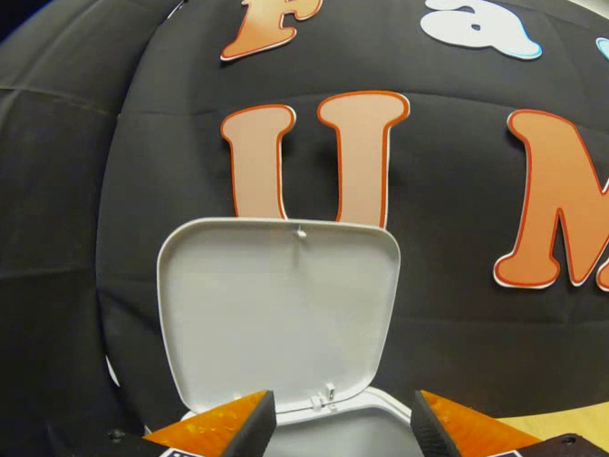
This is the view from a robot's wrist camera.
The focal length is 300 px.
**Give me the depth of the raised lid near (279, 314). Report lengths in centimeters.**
Maybe 23.7 centimeters.

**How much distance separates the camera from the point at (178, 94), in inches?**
Approximately 22.2 inches.

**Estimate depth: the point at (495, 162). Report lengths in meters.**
0.368 meters.

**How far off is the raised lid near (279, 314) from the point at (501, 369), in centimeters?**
~46.8 centimeters

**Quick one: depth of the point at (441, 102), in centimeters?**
Roughly 38.9 centimeters.

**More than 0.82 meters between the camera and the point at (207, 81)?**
No

